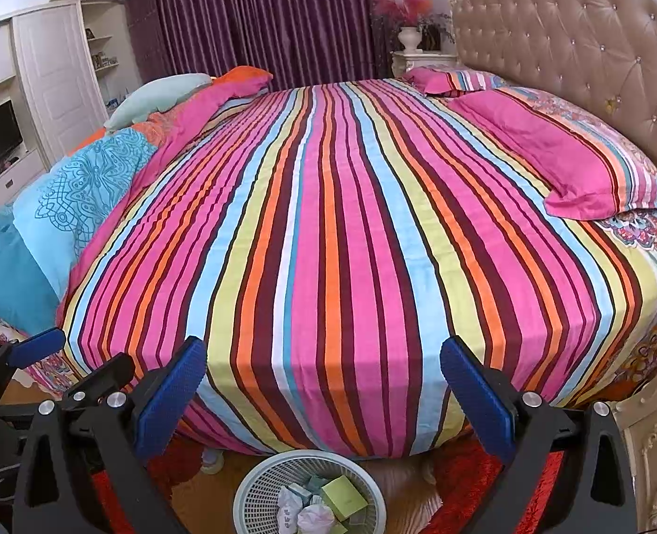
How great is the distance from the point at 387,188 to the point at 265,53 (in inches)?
102.46

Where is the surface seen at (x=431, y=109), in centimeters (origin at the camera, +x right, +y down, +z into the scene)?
(34.1, -51.5, 80.5)

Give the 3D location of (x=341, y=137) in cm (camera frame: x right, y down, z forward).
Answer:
(3.3, -32.2, 66.7)

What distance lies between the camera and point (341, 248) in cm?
37.3

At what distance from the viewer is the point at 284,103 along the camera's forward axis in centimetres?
109.4

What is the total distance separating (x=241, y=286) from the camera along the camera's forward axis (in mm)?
349

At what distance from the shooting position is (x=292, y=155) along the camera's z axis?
61.9 centimetres

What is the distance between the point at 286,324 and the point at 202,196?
1.268 ft

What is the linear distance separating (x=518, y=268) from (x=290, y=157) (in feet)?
1.673

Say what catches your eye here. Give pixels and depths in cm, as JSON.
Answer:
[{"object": "green box", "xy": [344, 496], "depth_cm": 41.5}]

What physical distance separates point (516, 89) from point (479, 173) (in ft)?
1.610

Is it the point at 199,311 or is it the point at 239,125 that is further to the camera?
the point at 239,125

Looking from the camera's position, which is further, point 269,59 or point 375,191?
point 269,59

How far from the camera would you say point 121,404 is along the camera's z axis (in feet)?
0.198

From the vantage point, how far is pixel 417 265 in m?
0.332

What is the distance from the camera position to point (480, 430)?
72 millimetres

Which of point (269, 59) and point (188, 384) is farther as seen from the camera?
point (269, 59)

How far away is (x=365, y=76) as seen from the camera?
2333mm
